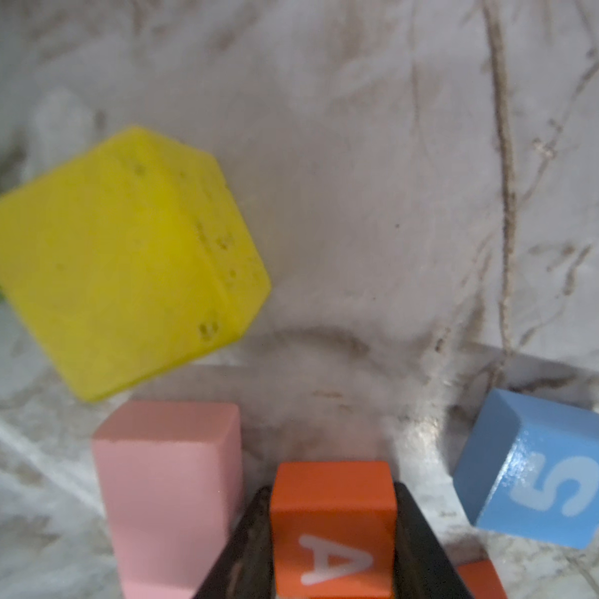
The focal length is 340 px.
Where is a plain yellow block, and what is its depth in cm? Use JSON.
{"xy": [115, 250], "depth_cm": 4.5}
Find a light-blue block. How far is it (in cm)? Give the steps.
Position in the image: (547, 460)
Endpoints: (529, 537), (561, 404)
Span in the image = √((561 - 529)² + (537 - 404)²) = 137 px
Physical span ≈ 3.1 cm
Depth = focal length × physical span / span in the image = 340 × 3.1 / 137 = 7.7 cm
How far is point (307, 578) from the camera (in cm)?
8.4
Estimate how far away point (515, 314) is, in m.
0.080
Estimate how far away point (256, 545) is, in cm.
7.3
